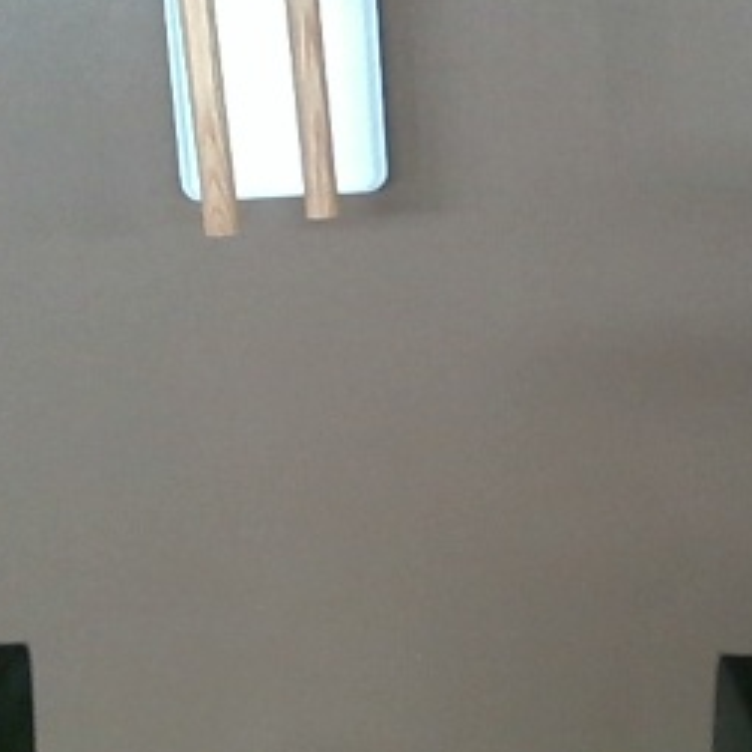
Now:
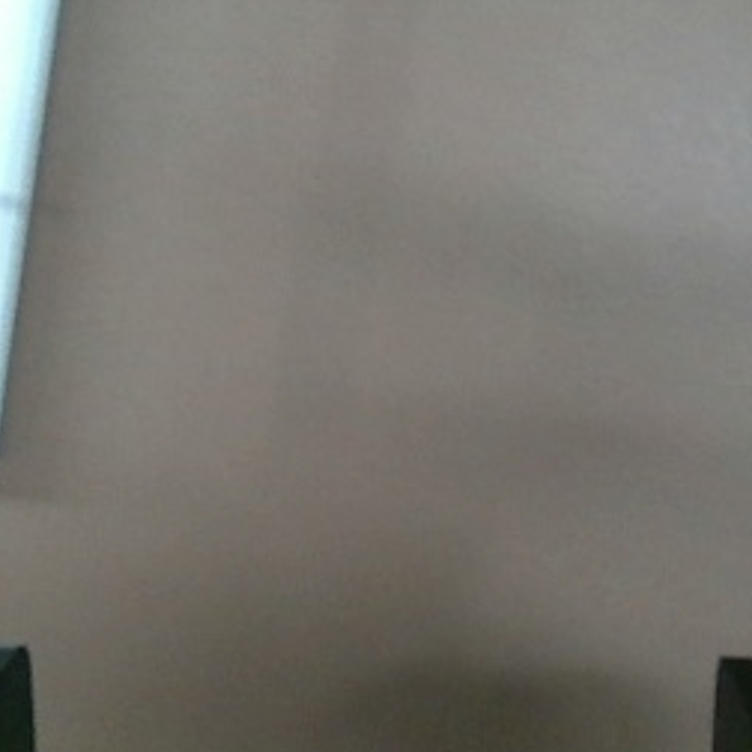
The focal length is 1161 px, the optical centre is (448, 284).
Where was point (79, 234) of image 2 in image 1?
out of view
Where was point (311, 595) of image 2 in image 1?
[667, 256]
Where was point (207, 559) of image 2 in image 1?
[574, 238]
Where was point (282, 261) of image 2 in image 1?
out of view
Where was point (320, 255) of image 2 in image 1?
out of view
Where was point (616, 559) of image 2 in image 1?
out of view
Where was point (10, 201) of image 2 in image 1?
out of view
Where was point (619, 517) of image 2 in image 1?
out of view
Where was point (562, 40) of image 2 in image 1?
out of view
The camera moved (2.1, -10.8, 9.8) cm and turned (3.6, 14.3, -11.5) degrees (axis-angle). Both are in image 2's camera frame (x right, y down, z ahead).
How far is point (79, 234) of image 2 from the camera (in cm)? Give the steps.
Match in image 1: out of view, so can't triangulate
Depth by eye ≈ 47.4 cm
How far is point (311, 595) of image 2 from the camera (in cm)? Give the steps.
Match in image 1: (667, 256)
Lens distortion: small
With the camera's turn undone = (667, 256) rotated by (-3.6, -14.3, 11.5) degrees = (370, 343)
Shift in y = 343 - 595 = -252 px
Pixels from centre = 343 - 284 = 59 px
Depth = (focal length × move down - pixels from centre × move ahead) / shift = (1161 × (-10.8) - 59 × 9.8) / (-252) = (-12538.8 - 578.2) / (-252) = -13117 / (-252) = 52.1 cm
